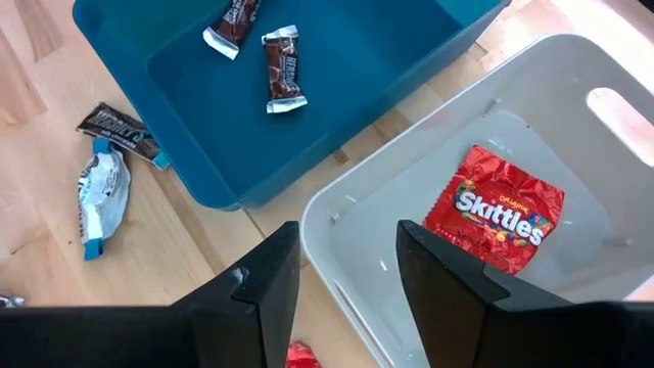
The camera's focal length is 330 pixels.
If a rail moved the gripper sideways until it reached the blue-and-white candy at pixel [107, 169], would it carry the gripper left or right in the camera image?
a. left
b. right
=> a
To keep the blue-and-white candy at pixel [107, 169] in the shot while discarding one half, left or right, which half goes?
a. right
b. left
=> a
